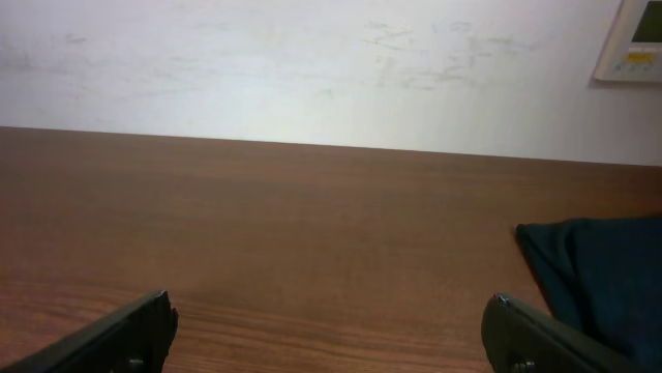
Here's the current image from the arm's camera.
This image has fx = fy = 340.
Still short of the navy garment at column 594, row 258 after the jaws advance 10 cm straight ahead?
Yes
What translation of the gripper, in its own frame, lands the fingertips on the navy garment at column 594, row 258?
Right 27.7 cm, down 14.3 cm and forward 21.5 cm
